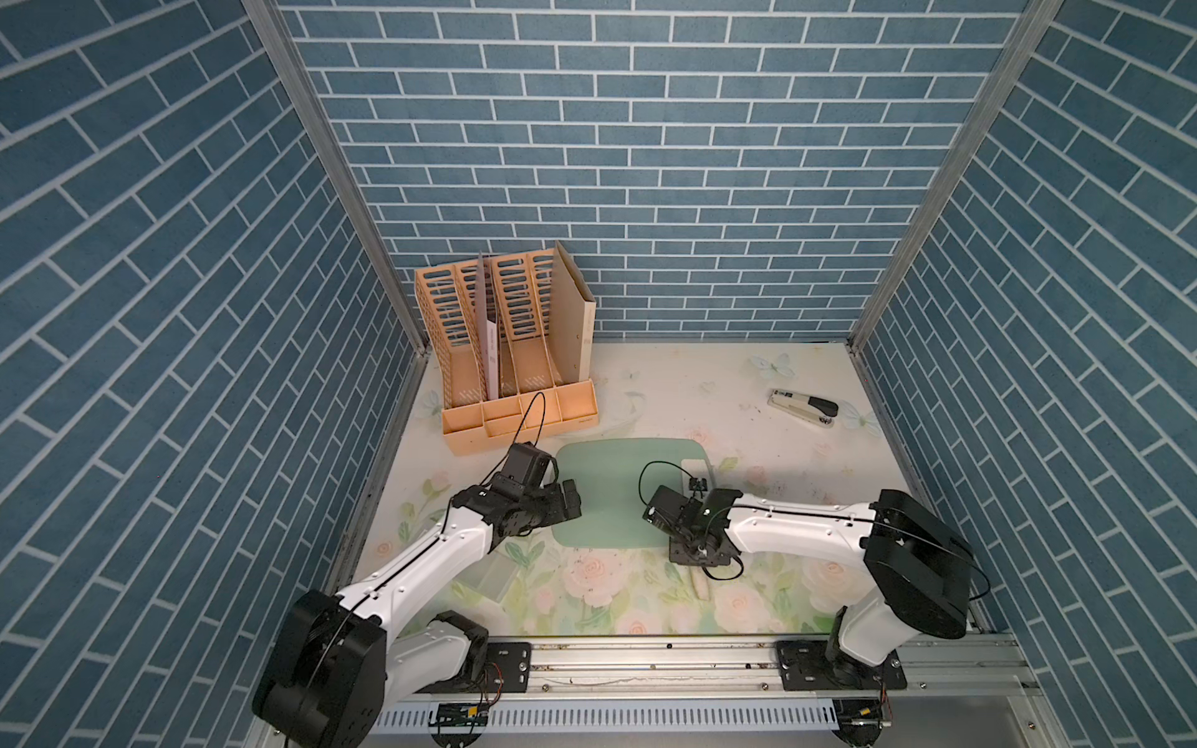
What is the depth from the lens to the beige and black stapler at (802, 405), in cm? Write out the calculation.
Edge pixels: (770, 393), (833, 417)
Actual size ≈ 14.8 cm
Apparent size = √((833 - 770)² + (417 - 393)²) = 67 px
Focal length ≈ 460 px
Distance from the camera = focal length · actual size / apparent size = 460 · 14.8 / 67 = 101.6 cm
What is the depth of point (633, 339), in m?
1.279
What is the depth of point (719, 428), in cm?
106.5
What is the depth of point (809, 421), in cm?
107.1
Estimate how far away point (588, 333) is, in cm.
92.5
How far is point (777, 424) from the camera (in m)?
1.077
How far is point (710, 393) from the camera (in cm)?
113.8
